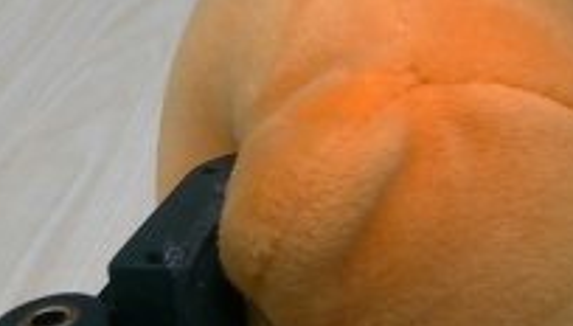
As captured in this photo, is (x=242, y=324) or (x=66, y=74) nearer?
(x=242, y=324)

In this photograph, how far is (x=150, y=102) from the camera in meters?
0.241

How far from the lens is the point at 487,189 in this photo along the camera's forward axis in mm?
65

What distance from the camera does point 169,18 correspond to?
27.0cm

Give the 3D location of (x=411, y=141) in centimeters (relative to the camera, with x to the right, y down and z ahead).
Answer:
(1.4, -0.2, 6.6)

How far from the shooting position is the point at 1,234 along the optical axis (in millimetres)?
216

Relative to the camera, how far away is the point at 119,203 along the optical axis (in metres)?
0.214

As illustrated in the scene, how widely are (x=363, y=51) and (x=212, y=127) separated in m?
0.035

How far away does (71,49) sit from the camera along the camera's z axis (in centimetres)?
26.9

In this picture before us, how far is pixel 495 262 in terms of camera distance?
0.065 metres

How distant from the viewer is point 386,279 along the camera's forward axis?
0.220ft

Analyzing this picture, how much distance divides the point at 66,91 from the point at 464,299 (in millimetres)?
218

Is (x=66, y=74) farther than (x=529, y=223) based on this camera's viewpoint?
Yes

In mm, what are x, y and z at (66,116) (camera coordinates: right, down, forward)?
(-80, -17, 245)

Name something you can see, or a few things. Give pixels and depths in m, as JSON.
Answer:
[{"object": "orange stuffed toy", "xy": [436, 195], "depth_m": 0.065}]
